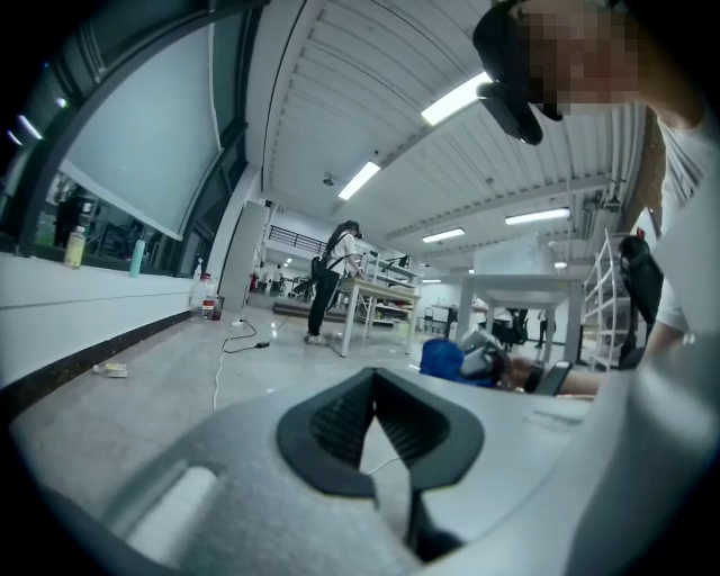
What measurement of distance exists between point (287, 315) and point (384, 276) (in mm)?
2346

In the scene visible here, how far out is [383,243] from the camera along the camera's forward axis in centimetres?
482.1

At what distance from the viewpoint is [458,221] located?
320.6 centimetres

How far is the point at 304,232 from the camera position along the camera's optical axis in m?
4.85

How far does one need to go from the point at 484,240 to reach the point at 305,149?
4.37 metres

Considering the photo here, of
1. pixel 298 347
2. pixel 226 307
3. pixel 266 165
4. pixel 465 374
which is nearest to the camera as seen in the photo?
pixel 465 374

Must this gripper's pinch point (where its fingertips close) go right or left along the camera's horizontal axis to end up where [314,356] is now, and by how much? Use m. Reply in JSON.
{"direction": "left", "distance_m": 0.444}

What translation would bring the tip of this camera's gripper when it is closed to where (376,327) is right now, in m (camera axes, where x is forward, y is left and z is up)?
(3.639, -0.211, -0.912)

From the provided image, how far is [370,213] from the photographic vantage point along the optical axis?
3826 mm

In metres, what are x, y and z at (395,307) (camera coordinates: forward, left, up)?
(4.340, -0.749, -0.584)

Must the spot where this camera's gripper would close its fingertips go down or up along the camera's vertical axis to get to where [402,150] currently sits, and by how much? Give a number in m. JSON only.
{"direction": "up", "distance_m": 1.920}

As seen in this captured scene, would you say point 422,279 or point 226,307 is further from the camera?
point 422,279

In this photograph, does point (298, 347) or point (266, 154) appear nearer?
point (298, 347)

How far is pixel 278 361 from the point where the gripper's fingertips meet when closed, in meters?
1.22

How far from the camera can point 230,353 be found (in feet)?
2.99

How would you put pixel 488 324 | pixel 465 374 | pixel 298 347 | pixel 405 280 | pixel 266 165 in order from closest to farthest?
pixel 465 374 < pixel 488 324 < pixel 298 347 < pixel 266 165 < pixel 405 280

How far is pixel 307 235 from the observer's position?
4.90 m

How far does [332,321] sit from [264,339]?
6.828 feet

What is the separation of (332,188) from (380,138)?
1521mm

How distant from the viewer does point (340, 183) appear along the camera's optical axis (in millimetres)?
2977

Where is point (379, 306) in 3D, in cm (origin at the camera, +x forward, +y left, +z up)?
(415.6, -32.4, -52.8)

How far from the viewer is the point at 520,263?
2.206ft

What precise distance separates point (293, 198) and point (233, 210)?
5.821 feet

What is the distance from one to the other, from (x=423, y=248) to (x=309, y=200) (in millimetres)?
3287

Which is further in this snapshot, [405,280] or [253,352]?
[405,280]

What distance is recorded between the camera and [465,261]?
4.67 meters

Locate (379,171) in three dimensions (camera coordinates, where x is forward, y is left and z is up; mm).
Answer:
(2388, -206, 1803)
